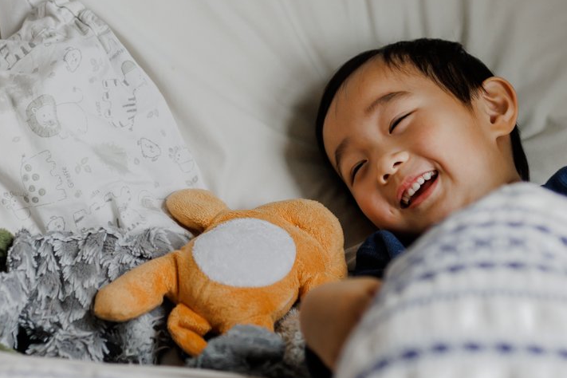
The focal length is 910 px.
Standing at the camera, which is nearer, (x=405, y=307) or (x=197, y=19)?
(x=405, y=307)

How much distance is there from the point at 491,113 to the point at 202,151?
1.20ft

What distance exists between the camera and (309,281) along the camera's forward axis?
99 centimetres

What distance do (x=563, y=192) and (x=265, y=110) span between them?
0.38 m

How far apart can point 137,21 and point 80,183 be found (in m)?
0.26

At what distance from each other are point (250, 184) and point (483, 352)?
637 mm

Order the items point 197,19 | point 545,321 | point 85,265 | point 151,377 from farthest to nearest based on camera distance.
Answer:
point 197,19, point 85,265, point 151,377, point 545,321

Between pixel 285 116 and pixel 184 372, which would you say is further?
pixel 285 116

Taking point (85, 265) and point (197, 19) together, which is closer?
point (85, 265)

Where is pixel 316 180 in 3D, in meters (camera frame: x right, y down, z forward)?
(0.04, -0.01, 1.20)

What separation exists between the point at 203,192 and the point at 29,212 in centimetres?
21

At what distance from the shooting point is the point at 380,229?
3.71 ft

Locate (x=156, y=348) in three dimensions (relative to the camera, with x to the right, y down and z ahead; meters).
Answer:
(-0.13, 0.17, 0.96)

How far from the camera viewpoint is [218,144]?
3.84ft

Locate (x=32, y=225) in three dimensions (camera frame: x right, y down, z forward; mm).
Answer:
(-291, 43, 1042)

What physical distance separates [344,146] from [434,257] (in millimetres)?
526

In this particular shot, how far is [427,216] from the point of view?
1065 millimetres

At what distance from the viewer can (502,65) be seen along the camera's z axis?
1276 millimetres

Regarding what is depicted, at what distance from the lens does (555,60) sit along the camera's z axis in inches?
50.2

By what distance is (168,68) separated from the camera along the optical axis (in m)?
1.18

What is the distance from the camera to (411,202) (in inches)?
42.1

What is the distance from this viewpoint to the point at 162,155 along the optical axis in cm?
113

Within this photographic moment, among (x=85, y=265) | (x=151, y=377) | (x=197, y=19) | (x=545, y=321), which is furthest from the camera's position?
(x=197, y=19)
